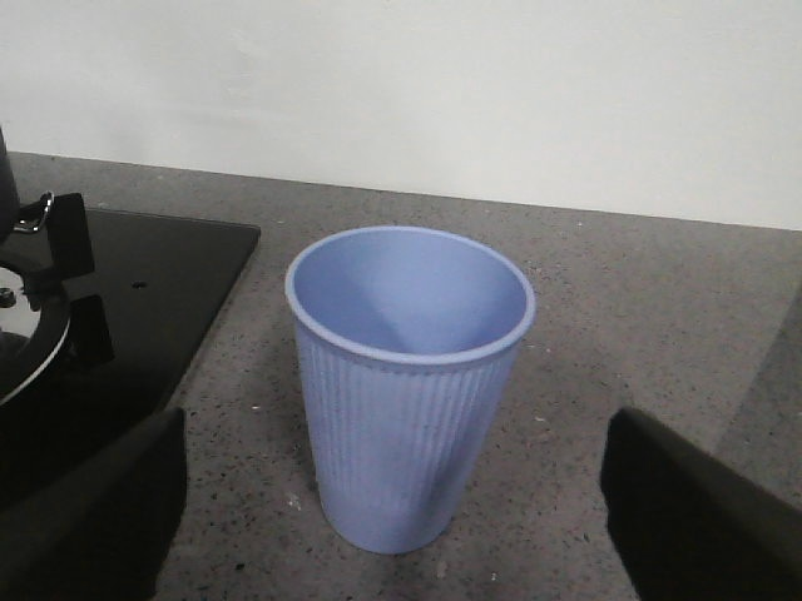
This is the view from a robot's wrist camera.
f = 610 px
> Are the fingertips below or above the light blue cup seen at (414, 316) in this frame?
In the frame, the fingertips are below the light blue cup seen at (414, 316).
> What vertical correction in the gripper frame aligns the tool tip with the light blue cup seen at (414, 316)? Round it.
Move the gripper 0.03 m down.
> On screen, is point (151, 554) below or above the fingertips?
Point (151, 554) appears below the fingertips in the 2D image.
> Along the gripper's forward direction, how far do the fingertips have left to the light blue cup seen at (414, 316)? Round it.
Something like 0.14 m.
